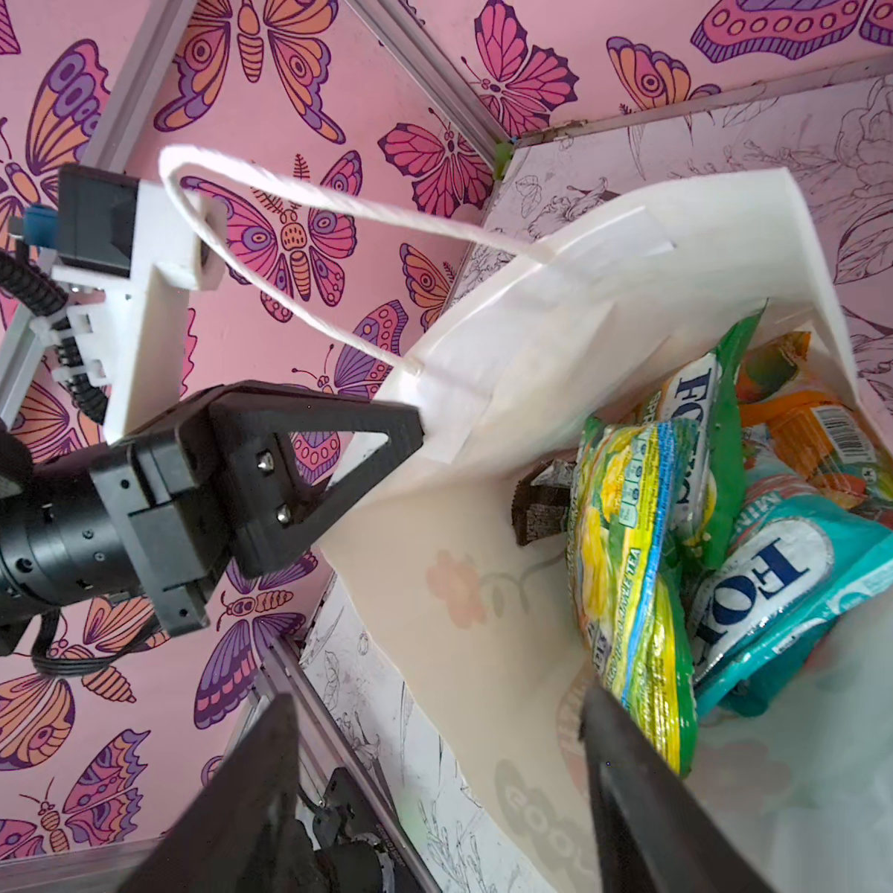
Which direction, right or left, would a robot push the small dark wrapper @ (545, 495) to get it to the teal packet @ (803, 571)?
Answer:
Right
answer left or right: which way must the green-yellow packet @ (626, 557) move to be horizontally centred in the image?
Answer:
Left
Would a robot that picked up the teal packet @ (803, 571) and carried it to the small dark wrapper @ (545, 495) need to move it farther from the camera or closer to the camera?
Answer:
Farther
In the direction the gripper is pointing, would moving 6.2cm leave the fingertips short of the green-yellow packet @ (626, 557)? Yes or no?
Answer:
Yes
